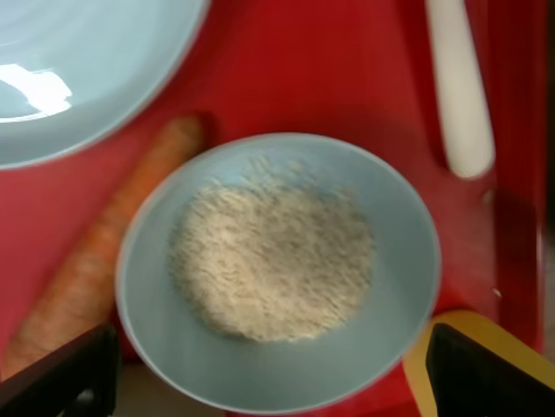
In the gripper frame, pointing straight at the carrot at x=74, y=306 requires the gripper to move down.
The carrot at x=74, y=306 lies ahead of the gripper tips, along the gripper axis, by 0.046 metres.
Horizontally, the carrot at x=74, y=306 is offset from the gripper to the left.
